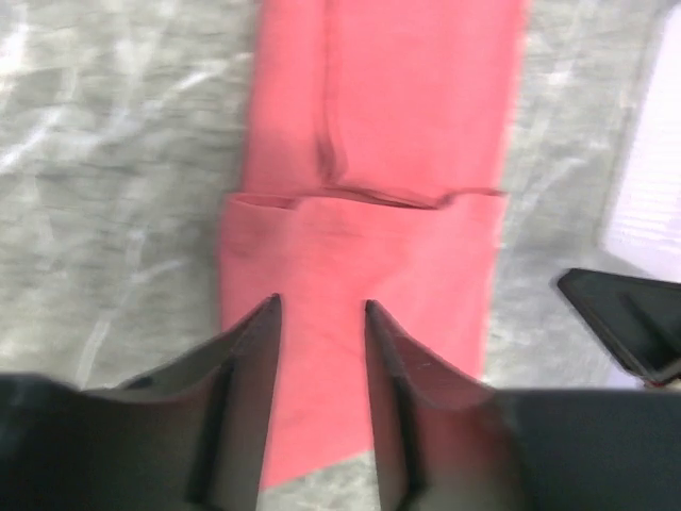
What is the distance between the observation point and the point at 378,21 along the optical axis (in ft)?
0.79

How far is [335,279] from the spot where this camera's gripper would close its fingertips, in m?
0.10

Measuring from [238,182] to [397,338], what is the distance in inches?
5.73

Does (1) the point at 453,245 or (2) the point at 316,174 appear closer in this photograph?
(2) the point at 316,174

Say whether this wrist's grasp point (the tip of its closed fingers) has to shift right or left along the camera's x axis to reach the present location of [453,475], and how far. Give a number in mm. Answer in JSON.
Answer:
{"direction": "right", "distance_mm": 18}

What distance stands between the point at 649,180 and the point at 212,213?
49.3 centimetres

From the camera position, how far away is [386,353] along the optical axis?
0.09m

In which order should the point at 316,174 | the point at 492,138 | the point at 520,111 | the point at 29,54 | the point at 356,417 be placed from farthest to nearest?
the point at 520,111, the point at 492,138, the point at 356,417, the point at 316,174, the point at 29,54

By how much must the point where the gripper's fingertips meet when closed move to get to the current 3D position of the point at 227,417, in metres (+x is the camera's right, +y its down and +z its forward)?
(-0.015, 0.012, -0.072)

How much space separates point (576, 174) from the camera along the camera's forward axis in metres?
0.44

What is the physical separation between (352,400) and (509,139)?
0.816ft

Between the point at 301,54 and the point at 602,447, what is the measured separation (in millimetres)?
224

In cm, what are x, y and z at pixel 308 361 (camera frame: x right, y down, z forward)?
(-1.9, 6.4, 25.9)

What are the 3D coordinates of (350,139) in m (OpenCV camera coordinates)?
(0.007, -0.070, 0.245)

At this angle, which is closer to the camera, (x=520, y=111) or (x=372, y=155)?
(x=372, y=155)

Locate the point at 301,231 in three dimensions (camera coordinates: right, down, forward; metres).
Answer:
(-0.021, -0.015, 0.230)

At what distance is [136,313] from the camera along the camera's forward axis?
0.672ft

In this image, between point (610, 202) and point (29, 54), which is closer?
point (29, 54)

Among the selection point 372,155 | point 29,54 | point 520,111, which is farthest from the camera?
point 520,111

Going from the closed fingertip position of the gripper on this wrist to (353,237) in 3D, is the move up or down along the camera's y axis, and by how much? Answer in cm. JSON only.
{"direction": "up", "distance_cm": 3.0}

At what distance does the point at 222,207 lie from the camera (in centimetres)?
21.7

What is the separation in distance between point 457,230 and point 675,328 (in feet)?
0.48

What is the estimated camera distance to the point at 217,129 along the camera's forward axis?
0.21 metres

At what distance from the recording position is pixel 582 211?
1.538ft

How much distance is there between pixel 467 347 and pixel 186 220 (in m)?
0.27

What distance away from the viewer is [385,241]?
0.27 meters

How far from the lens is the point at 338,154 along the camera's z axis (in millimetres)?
241
